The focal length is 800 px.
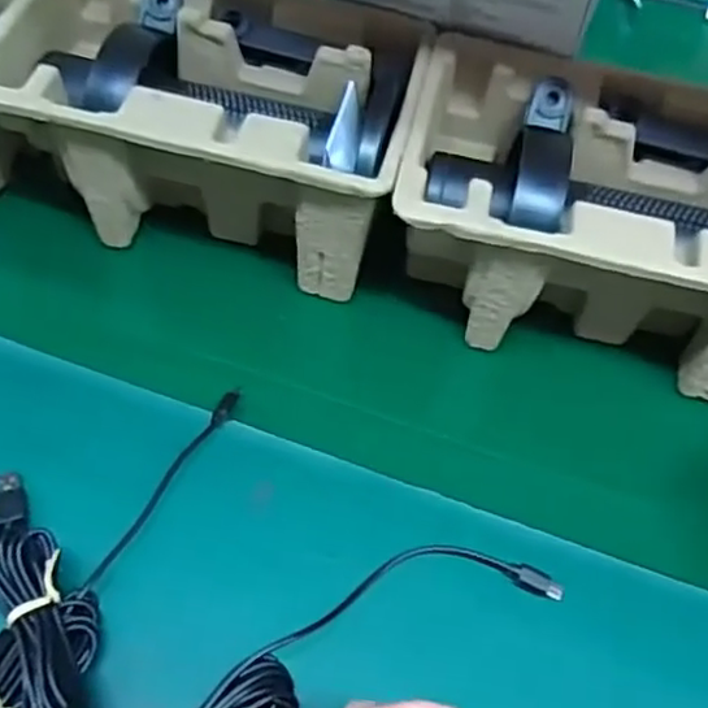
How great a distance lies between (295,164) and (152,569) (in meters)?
0.205

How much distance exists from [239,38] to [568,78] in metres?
0.186

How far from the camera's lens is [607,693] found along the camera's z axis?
0.364m

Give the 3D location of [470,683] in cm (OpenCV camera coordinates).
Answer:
(5.3, 15.1, 36.5)

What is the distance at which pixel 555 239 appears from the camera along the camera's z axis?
0.373 metres

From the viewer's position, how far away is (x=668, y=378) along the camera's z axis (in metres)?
0.470

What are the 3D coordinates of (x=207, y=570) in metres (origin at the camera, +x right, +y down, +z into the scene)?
(-0.072, 0.106, 0.391)

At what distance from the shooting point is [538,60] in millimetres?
456

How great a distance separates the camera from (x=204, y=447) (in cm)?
40.3

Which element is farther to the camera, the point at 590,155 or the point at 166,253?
the point at 166,253

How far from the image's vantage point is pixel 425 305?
49.6 centimetres

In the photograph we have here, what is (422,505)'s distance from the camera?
1.357 ft

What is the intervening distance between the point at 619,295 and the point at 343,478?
0.601ft

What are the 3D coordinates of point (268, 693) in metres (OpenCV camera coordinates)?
(-0.036, 0.143, 0.336)

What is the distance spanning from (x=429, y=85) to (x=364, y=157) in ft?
0.185

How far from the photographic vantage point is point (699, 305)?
1.443ft

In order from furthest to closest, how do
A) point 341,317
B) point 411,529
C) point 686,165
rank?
point 341,317 > point 686,165 > point 411,529

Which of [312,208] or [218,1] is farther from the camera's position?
[218,1]

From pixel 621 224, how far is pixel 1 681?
1.115ft

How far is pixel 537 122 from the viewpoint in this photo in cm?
44.4

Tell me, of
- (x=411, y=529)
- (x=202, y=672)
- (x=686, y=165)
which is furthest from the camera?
(x=686, y=165)

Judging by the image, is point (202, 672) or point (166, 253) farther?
point (166, 253)

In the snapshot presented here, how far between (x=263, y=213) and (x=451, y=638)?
25.9 centimetres
